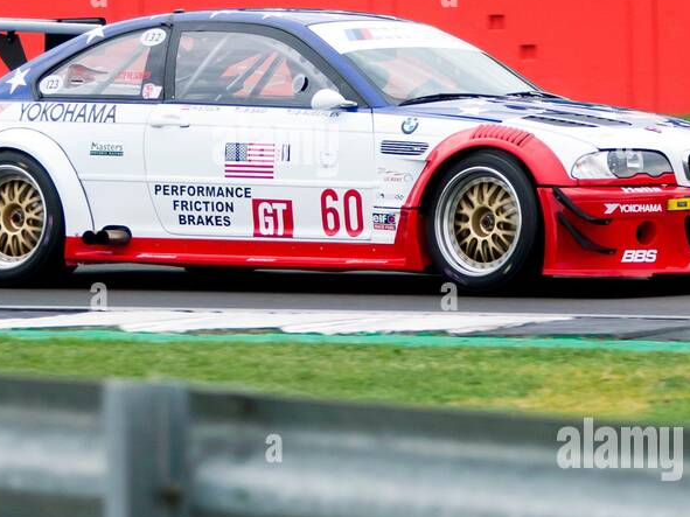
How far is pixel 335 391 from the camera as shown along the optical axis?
15.4 m

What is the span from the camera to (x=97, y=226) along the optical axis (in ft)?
70.7

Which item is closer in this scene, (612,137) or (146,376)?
(146,376)

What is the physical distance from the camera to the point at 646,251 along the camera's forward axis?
64.7ft

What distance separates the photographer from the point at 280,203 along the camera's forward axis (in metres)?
20.5

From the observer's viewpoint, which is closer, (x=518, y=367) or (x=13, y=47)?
(x=518, y=367)

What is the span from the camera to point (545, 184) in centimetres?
1936

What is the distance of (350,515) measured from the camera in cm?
755

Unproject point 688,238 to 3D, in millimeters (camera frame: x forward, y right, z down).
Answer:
(19935, 1586, -92)

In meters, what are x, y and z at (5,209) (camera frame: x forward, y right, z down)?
(22.19, -1.75, -0.25)

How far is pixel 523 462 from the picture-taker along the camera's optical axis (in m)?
7.41

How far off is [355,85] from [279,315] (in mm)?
1667

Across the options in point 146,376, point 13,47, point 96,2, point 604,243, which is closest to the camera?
point 146,376

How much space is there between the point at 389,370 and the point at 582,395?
1220 mm

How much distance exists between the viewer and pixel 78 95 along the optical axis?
861 inches

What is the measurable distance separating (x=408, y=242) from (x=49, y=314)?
1.72 m

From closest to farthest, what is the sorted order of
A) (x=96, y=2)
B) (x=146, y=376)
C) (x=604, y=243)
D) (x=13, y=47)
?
(x=146, y=376) < (x=604, y=243) < (x=13, y=47) < (x=96, y=2)

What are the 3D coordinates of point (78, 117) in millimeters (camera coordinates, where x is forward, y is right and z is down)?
(21692, -1342, -712)

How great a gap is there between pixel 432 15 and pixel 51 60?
53.0ft

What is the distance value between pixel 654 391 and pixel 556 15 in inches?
899

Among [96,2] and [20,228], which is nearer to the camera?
[20,228]

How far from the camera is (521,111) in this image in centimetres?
2027

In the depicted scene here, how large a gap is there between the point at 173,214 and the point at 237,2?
18254 millimetres
